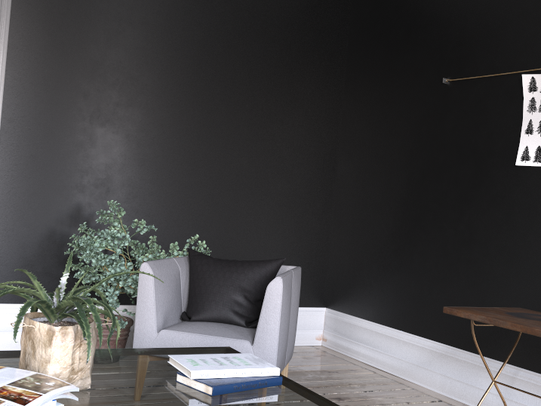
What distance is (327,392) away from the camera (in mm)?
4305

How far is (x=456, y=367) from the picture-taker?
14.5 ft

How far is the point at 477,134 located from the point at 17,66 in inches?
126

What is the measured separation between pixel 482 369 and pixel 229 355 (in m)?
2.49

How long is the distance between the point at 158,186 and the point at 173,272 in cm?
148

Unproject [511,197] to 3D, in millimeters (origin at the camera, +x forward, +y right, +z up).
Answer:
(4159, 1489, 35)

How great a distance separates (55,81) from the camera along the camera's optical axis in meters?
4.79

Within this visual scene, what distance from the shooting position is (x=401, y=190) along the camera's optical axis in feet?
16.8

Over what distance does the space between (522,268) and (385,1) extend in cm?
257

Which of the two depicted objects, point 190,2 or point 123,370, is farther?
point 190,2

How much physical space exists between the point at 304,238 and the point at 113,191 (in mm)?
1710

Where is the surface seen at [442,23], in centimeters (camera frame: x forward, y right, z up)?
(485, 124, 130)

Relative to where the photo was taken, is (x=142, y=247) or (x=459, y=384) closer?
(x=459, y=384)

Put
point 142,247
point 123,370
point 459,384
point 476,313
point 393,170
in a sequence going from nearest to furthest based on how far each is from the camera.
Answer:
point 123,370, point 476,313, point 459,384, point 142,247, point 393,170

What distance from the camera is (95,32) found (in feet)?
16.1

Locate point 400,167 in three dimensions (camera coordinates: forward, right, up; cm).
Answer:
(514, 99, 27)

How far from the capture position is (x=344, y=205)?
19.0ft

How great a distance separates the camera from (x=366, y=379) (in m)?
4.72

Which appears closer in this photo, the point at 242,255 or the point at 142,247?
the point at 142,247

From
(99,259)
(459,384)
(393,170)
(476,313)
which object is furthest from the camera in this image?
(393,170)

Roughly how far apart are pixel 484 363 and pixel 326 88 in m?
3.07

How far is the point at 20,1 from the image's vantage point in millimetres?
4665

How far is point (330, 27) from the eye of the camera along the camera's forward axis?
5.85m
